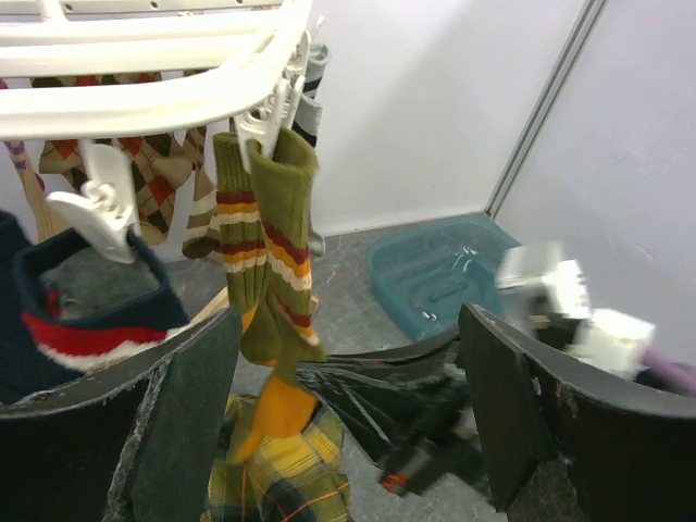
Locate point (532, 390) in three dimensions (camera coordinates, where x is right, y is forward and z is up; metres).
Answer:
(0.037, 0.088, -0.027)

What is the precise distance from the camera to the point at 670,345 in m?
0.801

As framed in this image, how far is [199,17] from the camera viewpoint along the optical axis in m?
0.276

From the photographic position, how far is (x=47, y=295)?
0.593 ft

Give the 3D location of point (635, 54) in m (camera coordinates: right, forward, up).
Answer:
(0.522, 0.781, 0.386)

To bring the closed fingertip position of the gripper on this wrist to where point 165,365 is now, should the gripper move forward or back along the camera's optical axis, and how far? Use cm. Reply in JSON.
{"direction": "back", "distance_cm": 5.7}

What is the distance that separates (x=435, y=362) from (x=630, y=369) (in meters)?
0.095

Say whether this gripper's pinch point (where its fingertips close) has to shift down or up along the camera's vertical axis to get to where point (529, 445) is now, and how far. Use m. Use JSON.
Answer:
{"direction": "down", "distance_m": 0.021}

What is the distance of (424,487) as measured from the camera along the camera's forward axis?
23.2 cm

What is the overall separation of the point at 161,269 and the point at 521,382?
15.3cm

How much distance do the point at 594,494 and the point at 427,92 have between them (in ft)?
2.760

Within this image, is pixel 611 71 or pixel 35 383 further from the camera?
pixel 611 71

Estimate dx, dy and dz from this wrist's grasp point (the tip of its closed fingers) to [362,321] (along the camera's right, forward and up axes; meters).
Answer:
(0.017, 0.635, -0.089)

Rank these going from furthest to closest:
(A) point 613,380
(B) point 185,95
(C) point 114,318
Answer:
1. (C) point 114,318
2. (B) point 185,95
3. (A) point 613,380

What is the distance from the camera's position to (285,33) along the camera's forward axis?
8.75 inches

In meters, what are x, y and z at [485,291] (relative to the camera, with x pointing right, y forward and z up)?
(0.277, 0.899, -0.062)

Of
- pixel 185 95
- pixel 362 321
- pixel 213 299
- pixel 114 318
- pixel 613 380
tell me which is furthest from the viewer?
pixel 362 321

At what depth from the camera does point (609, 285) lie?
894 mm

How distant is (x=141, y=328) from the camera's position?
191 mm

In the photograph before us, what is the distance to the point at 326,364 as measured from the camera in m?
0.269

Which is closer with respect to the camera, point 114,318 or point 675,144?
point 114,318

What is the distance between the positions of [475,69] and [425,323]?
0.504 metres

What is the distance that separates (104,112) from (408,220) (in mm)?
927

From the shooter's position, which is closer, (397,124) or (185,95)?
(185,95)

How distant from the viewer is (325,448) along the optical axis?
55.7 cm

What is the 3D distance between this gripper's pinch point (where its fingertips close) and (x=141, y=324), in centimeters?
10.2

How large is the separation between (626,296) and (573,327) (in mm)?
841
